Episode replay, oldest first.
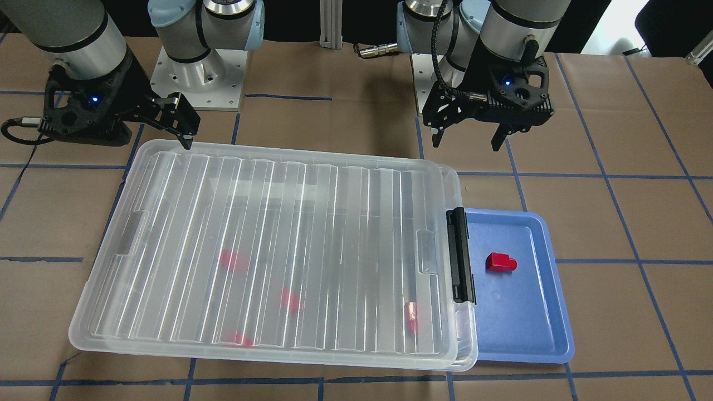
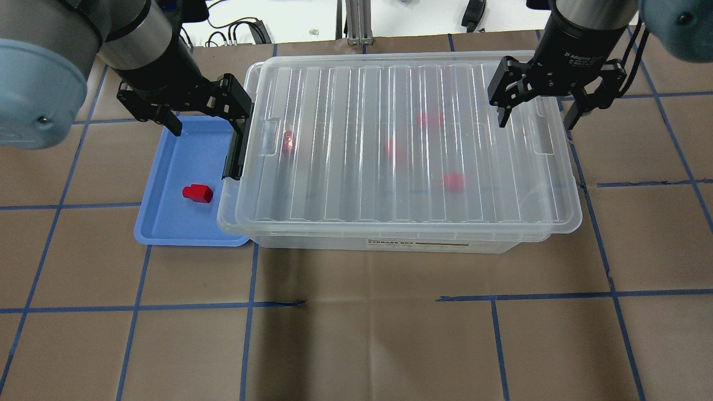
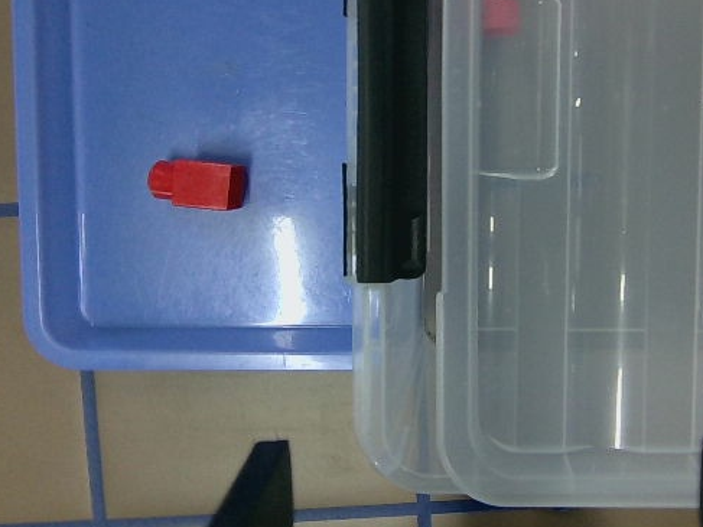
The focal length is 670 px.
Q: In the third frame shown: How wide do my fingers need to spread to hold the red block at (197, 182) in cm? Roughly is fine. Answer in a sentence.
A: The estimated width of the red block at (197, 182) is 3 cm.
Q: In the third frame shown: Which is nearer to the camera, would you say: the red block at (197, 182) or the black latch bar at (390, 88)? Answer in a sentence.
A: Comparing how far the red block at (197, 182) and the black latch bar at (390, 88) are from the camera, the nearer is the black latch bar.
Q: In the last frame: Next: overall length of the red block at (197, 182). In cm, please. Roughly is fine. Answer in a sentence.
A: Taking its longest dimension, the red block at (197, 182) measures about 6 cm.
